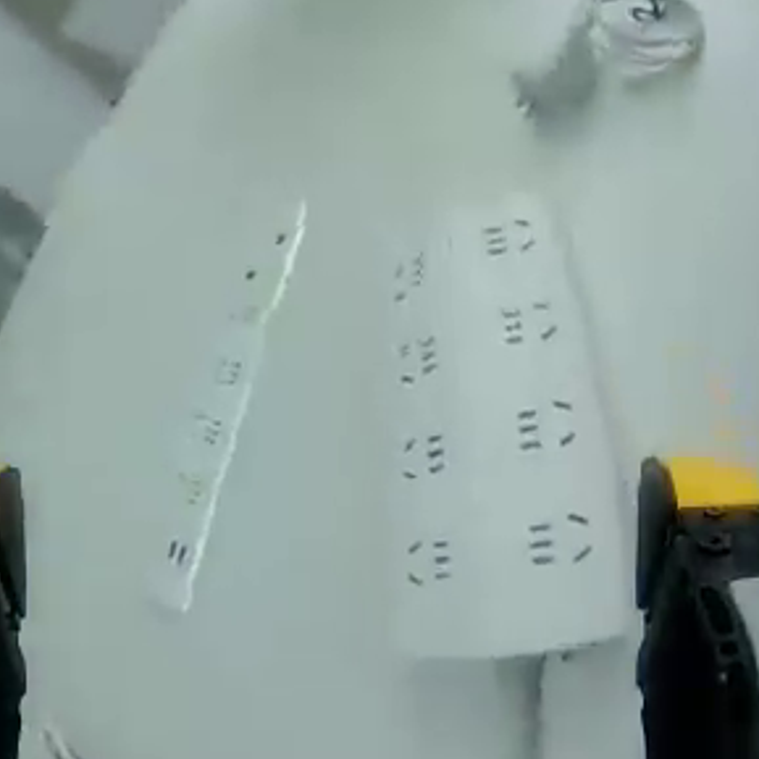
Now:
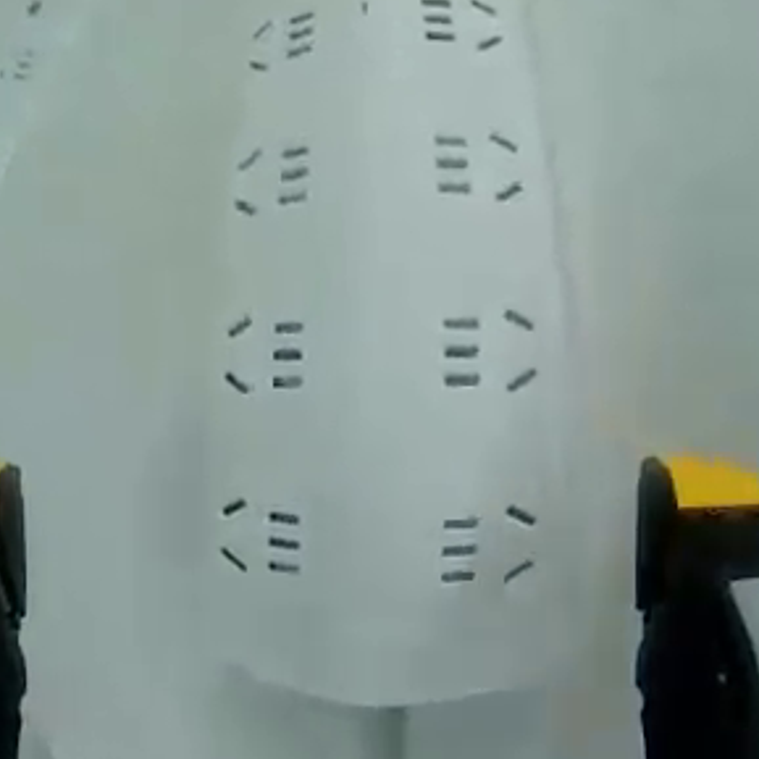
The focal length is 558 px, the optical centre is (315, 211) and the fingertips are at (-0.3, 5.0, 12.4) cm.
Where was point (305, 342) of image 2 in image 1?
[444, 445]
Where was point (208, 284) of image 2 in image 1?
[392, 432]
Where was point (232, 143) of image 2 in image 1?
[392, 346]
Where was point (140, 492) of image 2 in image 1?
[358, 569]
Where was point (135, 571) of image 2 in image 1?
[353, 623]
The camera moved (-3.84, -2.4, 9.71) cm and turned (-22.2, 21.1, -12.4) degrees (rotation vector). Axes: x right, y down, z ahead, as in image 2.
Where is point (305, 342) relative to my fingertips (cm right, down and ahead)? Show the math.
Same point in image 1: (444, 445)
Lens distortion: too large to triangulate
Estimated depth ≈ 13.1 cm
Right of the camera = (x − centre x) × depth / focal length = (305 − 315) × 13.1 / 558 = -0.2 cm
Down from the camera = (y − centre y) × depth / focal length = (342 − 211) × 13.1 / 558 = 3.1 cm
Offset = (right, down, depth) − fingertips = (-0.2, 3.1, 13.1) − (-0.3, 5.0, 12.4) = (0.1, -1.9, 0.7) cm
Between the fingers? no
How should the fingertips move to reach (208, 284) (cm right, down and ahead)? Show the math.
Same point in image 1: (392, 432)
Lens distortion: too large to triangulate
Estimated depth ≈ 16.0 cm
Right of the camera = (x − centre x) × depth / focal length = (208 − 315) × 16.0 / 558 = -3.1 cm
Down from the camera = (y − centre y) × depth / focal length = (284 − 211) × 16.0 / 558 = 2.1 cm
Offset = (right, down, depth) − fingertips = (-3.1, 2.1, 16.0) − (-0.3, 5.0, 12.4) = (-2.8, -2.9, 3.6) cm
Between the fingers? no
